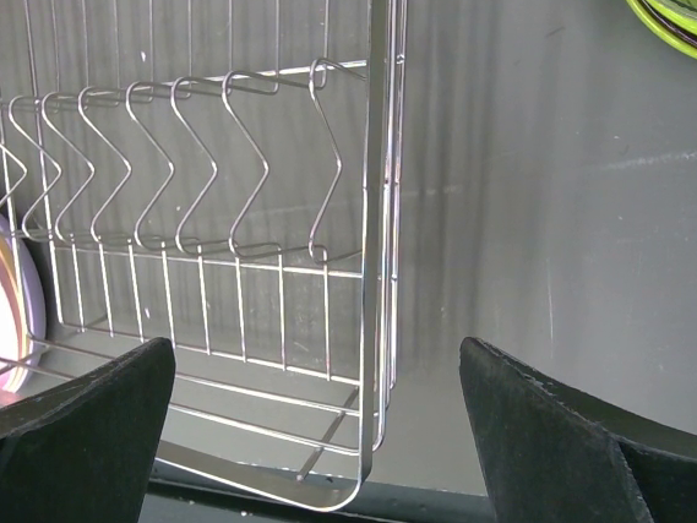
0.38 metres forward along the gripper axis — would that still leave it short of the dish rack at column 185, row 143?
No.
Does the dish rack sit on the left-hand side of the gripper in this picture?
Yes.
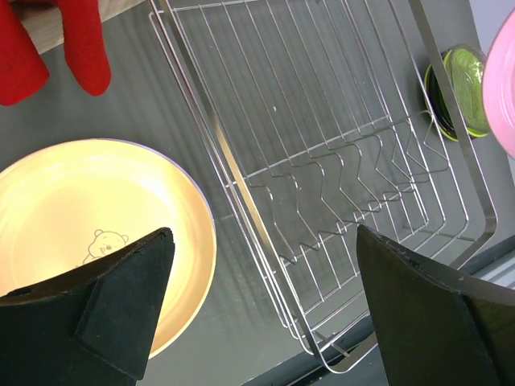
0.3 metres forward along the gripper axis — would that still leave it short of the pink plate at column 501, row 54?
No.
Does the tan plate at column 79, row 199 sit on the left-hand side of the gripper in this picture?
Yes.
